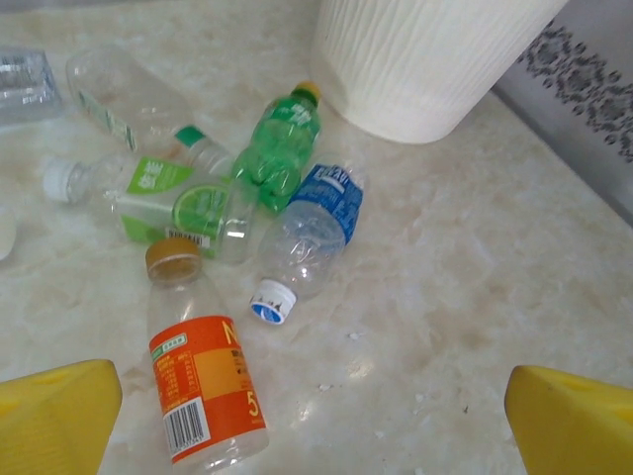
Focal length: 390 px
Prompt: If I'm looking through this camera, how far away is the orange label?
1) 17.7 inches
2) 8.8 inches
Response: 2

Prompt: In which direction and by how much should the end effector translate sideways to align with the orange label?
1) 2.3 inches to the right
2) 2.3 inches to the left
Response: 2

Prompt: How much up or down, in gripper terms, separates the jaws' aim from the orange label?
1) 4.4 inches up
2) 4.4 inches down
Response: 2

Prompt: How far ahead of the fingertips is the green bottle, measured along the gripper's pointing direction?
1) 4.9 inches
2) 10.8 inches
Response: 2

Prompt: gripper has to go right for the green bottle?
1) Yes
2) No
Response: 2

